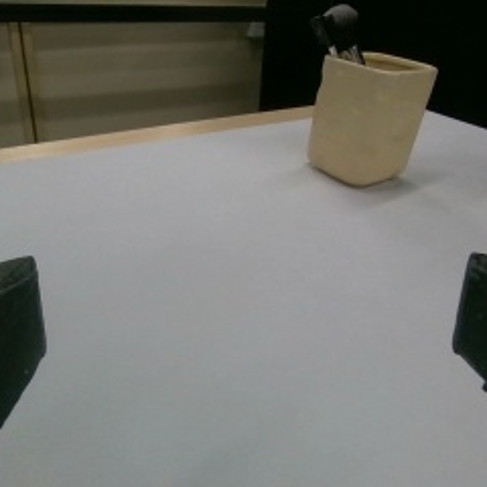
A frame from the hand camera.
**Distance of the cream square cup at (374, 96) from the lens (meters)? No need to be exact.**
0.37 m

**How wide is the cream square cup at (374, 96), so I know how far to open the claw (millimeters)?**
95 mm

